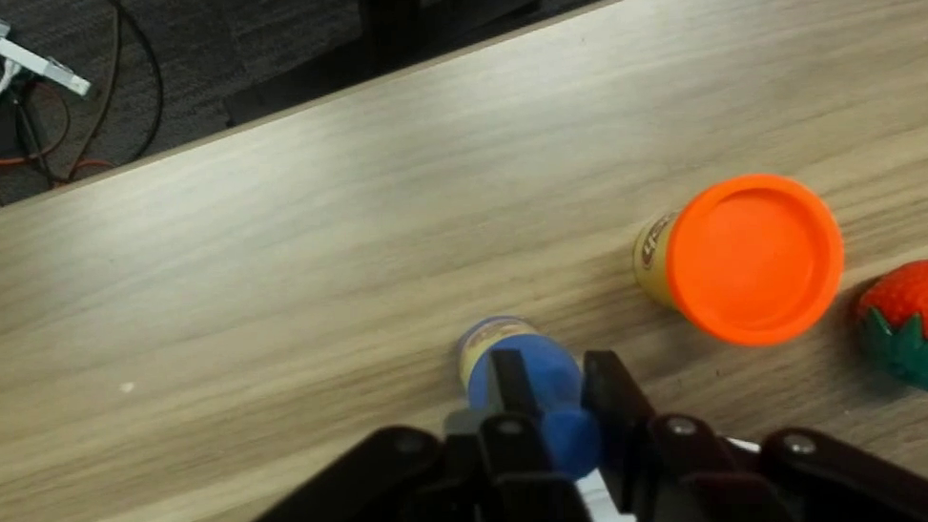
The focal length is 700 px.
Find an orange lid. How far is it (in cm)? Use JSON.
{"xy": [755, 259], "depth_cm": 20.9}
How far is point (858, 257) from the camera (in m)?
0.264
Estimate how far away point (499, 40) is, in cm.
25.3
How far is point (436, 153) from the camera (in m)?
0.254
